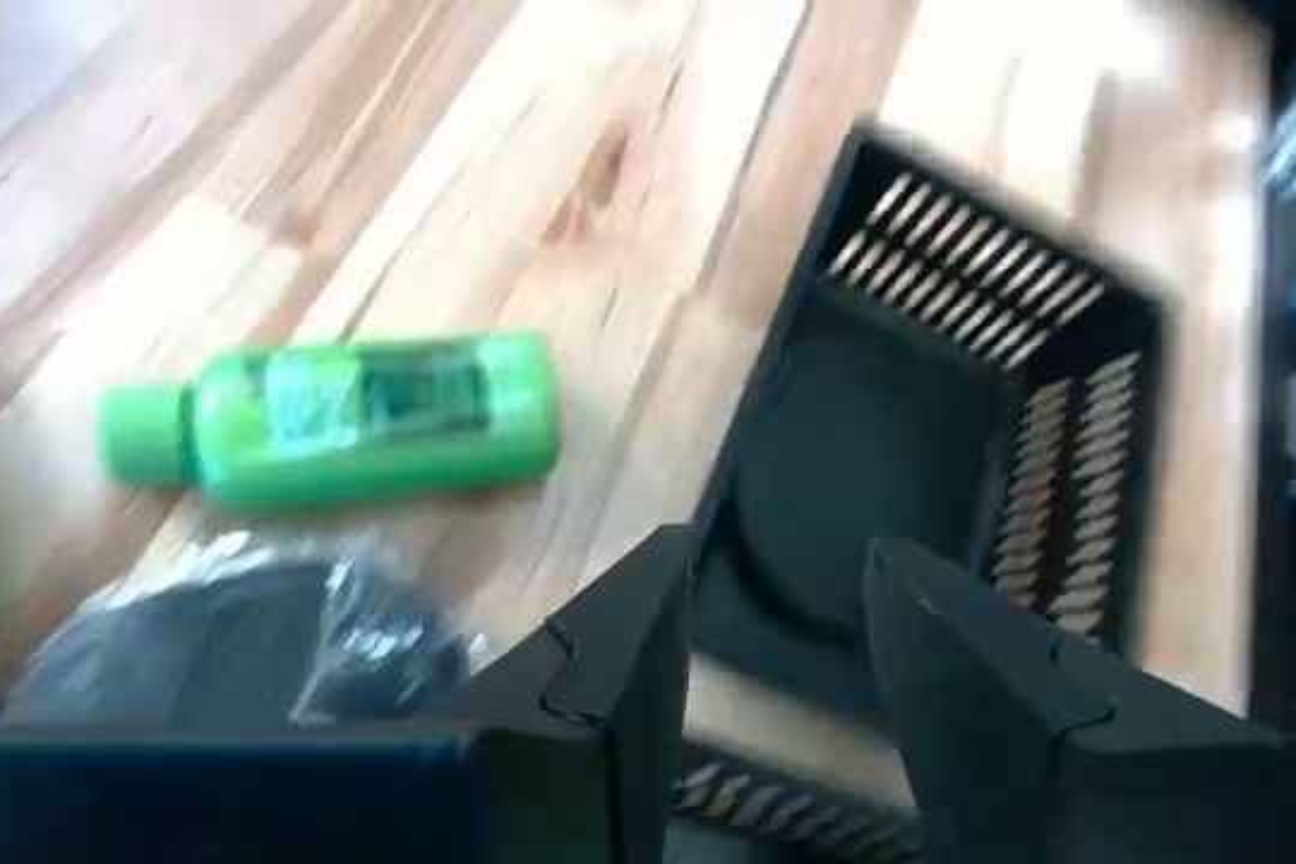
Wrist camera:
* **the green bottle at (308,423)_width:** 3.7 centimetres
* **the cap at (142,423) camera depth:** 16.9 centimetres
